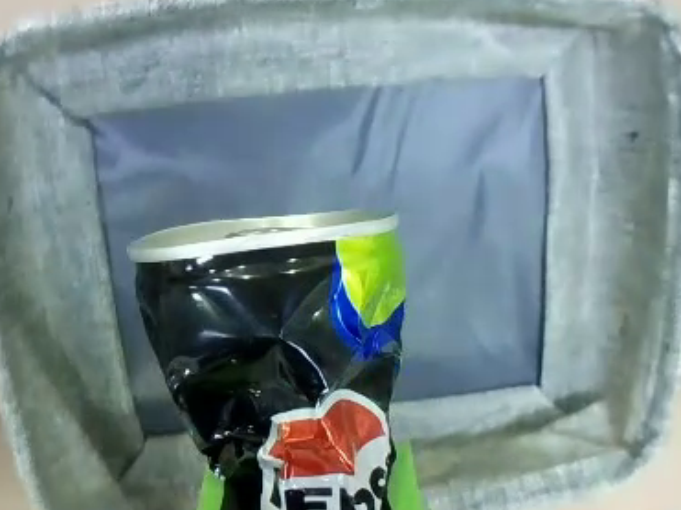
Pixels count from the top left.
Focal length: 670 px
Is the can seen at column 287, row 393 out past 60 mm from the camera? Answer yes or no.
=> yes
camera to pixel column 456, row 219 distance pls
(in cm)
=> 31.6 cm
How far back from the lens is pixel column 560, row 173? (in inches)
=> 12.5 in
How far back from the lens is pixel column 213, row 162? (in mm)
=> 288 mm
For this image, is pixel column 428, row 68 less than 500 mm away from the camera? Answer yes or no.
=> yes
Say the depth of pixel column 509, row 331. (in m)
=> 0.334 m
